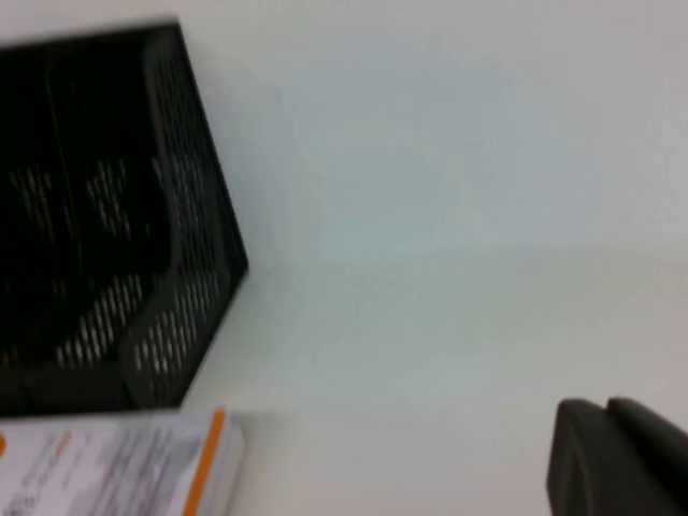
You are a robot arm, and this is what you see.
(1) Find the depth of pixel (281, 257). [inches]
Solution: about 27.5 in
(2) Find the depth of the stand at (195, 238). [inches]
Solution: about 22.9 in
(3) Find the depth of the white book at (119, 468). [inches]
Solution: about 17.7 in
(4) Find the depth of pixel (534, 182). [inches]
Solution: about 23.9 in
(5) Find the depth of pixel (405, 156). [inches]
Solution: about 24.1 in
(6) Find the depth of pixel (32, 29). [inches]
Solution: about 23.8 in
